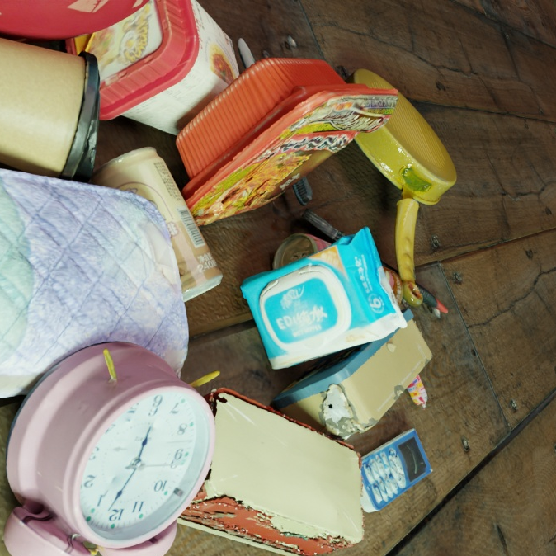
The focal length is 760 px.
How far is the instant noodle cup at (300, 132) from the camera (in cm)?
64.4
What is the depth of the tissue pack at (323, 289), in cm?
65.2
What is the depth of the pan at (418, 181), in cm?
92.1
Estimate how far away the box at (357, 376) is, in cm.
70.5
